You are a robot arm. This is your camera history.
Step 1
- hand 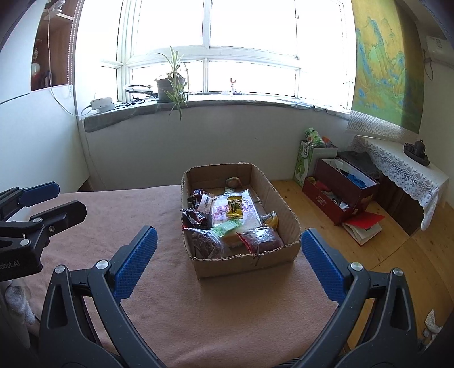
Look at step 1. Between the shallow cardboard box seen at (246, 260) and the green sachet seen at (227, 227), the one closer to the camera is the shallow cardboard box.
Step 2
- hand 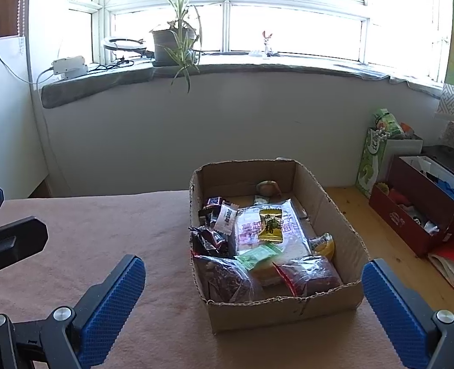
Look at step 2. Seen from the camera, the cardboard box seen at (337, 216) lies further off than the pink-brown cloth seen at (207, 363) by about 9.4cm.
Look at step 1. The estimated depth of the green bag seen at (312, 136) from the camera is 80.7cm.
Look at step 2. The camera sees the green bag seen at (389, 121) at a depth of 74.7cm.
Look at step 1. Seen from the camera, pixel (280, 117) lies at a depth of 80.8cm.
